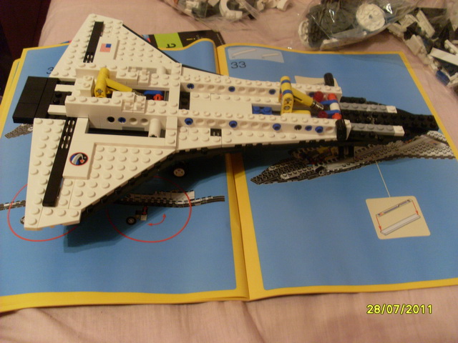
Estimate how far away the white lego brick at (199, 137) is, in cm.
37.0
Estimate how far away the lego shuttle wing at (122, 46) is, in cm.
43.6
